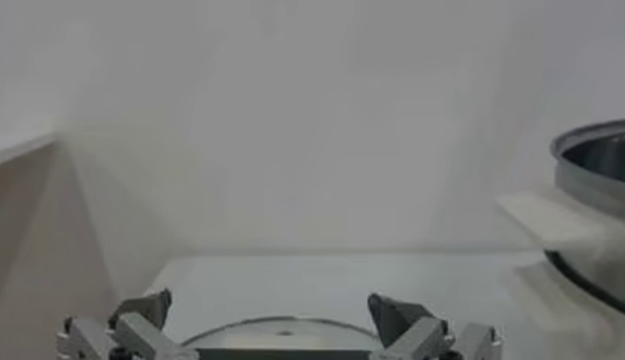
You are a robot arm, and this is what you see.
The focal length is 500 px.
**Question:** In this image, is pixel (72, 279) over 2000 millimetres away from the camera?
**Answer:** no

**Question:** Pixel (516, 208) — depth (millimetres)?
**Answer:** ~337 millimetres

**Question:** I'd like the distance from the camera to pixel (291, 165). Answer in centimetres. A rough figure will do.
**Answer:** ~71 centimetres

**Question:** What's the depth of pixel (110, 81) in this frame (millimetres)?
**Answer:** ~692 millimetres

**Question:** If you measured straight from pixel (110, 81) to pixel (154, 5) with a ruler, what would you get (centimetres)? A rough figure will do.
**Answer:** ~12 centimetres

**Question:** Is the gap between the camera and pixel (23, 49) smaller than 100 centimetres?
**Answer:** yes

